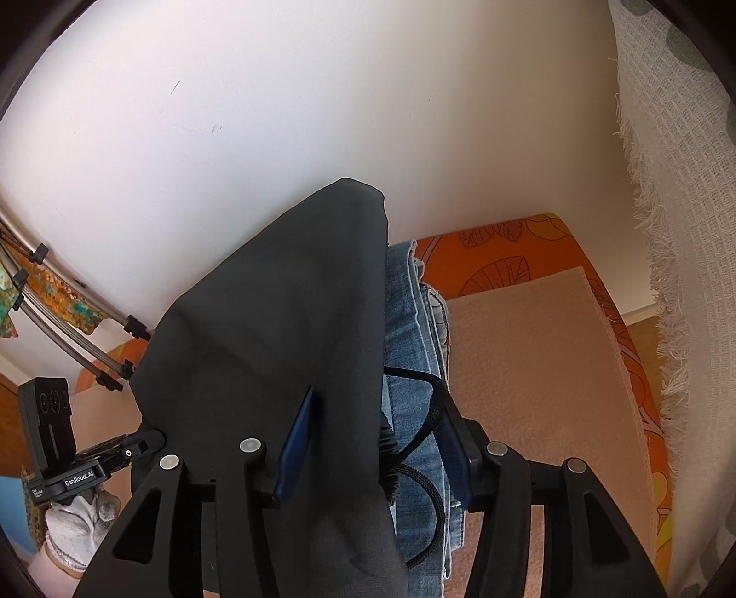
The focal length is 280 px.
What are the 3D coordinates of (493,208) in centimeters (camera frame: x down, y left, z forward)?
(-11.1, -12.4, 25.1)

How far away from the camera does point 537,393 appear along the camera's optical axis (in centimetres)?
16.7

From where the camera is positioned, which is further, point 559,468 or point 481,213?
point 481,213

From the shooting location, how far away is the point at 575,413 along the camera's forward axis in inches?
5.88

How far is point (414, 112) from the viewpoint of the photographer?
0.569ft

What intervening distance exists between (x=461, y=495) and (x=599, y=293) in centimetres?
22.3

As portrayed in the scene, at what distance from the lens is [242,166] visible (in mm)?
201

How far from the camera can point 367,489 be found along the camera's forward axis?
0.10 metres

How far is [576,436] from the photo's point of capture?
0.14m

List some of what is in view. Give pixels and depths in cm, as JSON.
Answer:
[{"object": "bed", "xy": [529, 359], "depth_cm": 18.1}]

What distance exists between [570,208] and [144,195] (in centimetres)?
44.8

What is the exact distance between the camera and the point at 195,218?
0.776ft

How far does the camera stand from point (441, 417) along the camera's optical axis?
97 millimetres

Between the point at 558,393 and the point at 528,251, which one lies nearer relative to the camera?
the point at 558,393

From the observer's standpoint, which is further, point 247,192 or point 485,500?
point 247,192

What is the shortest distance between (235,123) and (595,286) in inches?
13.00

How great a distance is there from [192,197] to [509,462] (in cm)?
30.1

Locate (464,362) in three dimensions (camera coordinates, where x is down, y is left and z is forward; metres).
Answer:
(0.031, -0.068, 0.197)
